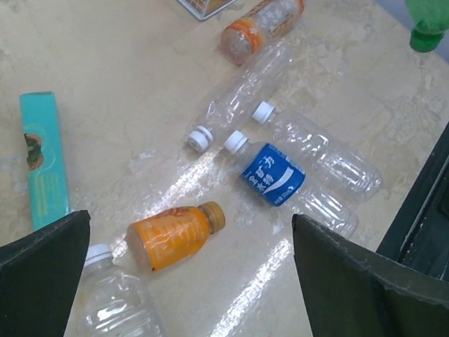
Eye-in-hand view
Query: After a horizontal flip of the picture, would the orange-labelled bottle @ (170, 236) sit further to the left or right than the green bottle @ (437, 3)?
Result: right
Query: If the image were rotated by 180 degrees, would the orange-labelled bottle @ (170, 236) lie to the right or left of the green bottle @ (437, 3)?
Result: right
